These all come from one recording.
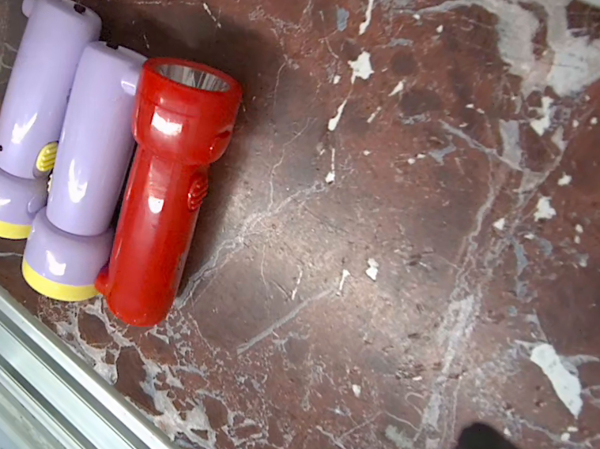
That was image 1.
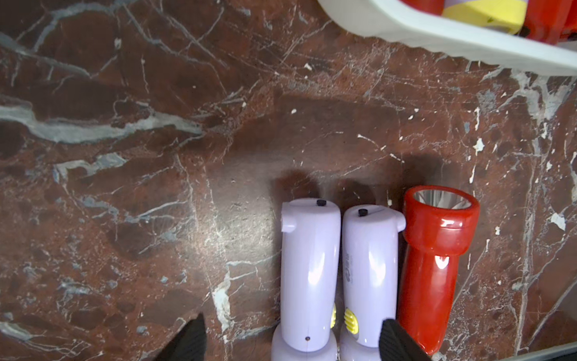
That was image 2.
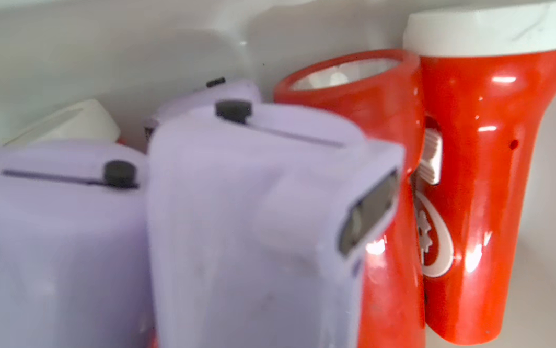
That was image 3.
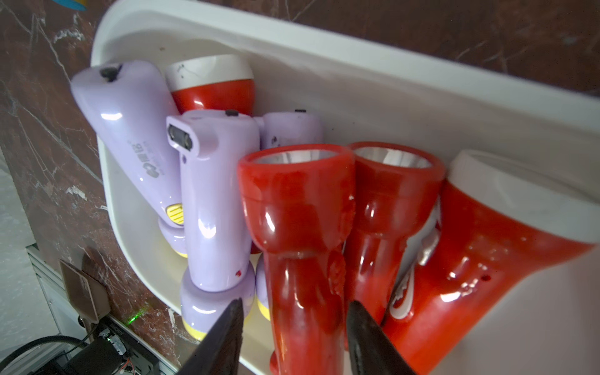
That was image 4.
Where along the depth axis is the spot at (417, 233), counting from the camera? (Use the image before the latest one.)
Roughly 13 cm from the viewpoint.
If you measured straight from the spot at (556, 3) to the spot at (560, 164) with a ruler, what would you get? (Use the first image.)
Roughly 5 cm in a straight line.
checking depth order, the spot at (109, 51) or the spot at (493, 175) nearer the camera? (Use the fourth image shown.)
The spot at (493, 175) sits closer.
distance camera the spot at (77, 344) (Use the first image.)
Looks like 32 cm.
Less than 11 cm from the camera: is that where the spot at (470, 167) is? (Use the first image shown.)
no
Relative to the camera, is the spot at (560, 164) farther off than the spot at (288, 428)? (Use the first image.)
no
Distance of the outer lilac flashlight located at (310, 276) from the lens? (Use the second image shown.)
Approximately 16 cm.
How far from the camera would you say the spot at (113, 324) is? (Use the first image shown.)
Close to 31 cm.
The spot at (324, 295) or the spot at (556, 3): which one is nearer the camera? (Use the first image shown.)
The nearer one is the spot at (556, 3).
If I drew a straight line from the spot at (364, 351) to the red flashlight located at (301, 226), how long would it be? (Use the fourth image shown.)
It comes to 5 cm.
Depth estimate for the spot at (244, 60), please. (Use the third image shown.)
It's 13 cm away.
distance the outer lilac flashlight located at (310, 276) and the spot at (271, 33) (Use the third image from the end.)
That's roughly 13 cm.
